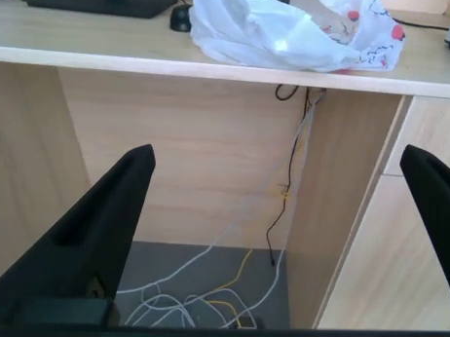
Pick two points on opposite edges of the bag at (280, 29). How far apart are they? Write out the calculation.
Actual size ~ 30.0 cm
Endpoints: (191, 29), (402, 29)
Size in pixels = 402 - 191 = 211 px
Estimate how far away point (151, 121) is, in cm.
96.8
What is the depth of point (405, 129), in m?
0.44
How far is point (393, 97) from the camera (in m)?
0.44
